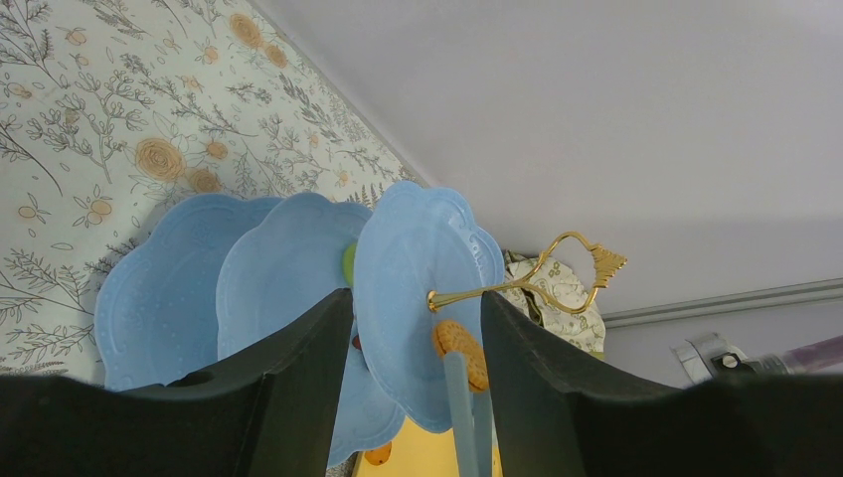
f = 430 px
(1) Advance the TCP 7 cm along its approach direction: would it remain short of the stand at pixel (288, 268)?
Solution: Yes.
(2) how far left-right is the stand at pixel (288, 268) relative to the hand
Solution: Left: 96 mm.
